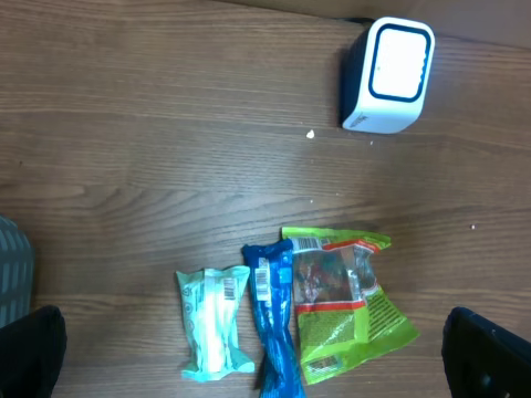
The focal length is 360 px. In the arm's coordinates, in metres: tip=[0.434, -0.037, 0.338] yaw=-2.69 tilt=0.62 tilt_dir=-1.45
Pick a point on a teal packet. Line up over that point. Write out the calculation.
Teal packet: pixel (211, 287)
Where the gripper would land: (182, 262)
Error right in the image ≈ 0.031 m
Error up in the image ≈ -0.026 m
Image right, in the arm's axes = (cos(yaw), sin(yaw)) = (cos(-2.69), sin(-2.69)) = (-0.900, -0.436)
Image up, in the arm's axes = (-sin(yaw), cos(yaw)) = (0.436, -0.900)
Move = error right × image right + error up × image up = 0.031 × (-0.900, -0.436) + (-0.026) × (0.436, -0.900) = (-0.039, 0.010) m
Goal = tip + move = (0.434, -0.037) + (-0.039, 0.010) = (0.395, -0.027) m
Length of the move = √((-0.039)² + 0.010²) = 0.040 m
Lined up before moving (within 0.02 m)? 0.040 ≥ 0.02, so no
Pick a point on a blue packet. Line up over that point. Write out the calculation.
Blue packet: pixel (268, 259)
Where the gripper would land: (182, 262)
Error right in the image ≈ 0.098 m
Error up in the image ≈ 0.005 m
Image right, in the arm's axes = (cos(yaw), sin(yaw)) = (cos(-2.69), sin(-2.69)) = (-0.900, -0.436)
Image up, in the arm's axes = (-sin(yaw), cos(yaw)) = (0.436, -0.900)
Move = error right × image right + error up × image up = 0.098 × (-0.900, -0.436) + 0.005 × (0.436, -0.900) = (-0.086, -0.047) m
Goal = tip + move = (0.434, -0.037) + (-0.086, -0.047) = (0.348, -0.084) m
Length of the move = √((-0.086)² + (-0.047)²) = 0.098 m
Lined up before moving (within 0.02 m)? 0.098 ≥ 0.02, so no
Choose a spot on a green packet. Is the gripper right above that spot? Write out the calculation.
Green packet: pixel (354, 327)
Where the gripper would land: (182, 262)
Error right in the image ≈ 0.198 m
Error up in the image ≈ -0.074 m
Image right, in the arm's axes = (cos(yaw), sin(yaw)) = (cos(-2.69), sin(-2.69)) = (-0.900, -0.436)
Image up, in the arm's axes = (-sin(yaw), cos(yaw)) = (0.436, -0.900)
Move = error right × image right + error up × image up = 0.198 × (-0.900, -0.436) + (-0.074) × (0.436, -0.900) = (-0.210, -0.020) m
Goal = tip + move = (0.434, -0.037) + (-0.210, -0.020) = (0.224, -0.057) m
Length of the move = √((-0.210)² + (-0.020)²) = 0.211 m
Lined up (within 0.02 m)? 0.211 ≥ 0.02, so no
